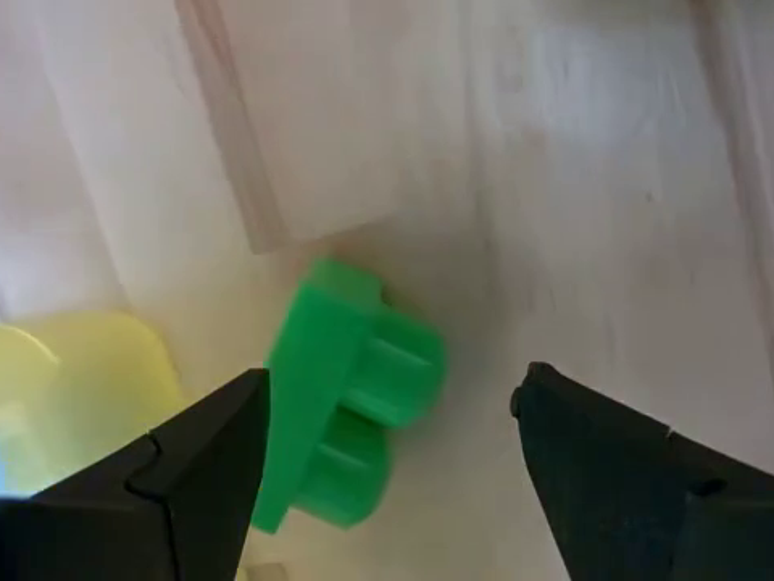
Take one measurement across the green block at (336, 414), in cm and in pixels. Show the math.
Physical size ≈ 5.2 cm
Edges: (298, 506), (384, 303)
Apparent size = sqrt((384 - 298)^2 + (506 - 303)^2) = 220 px
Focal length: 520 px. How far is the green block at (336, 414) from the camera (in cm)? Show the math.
Depth = focal length * physical size / apparent size = 520 * 5.2 / 220 = 12.3 cm
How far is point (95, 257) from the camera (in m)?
0.16
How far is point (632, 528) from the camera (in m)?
0.07
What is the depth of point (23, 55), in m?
0.15
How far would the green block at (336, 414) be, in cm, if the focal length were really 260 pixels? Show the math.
Depth = focal length * physical size / apparent size = 260 * 5.2 / 220 = 6.1 cm
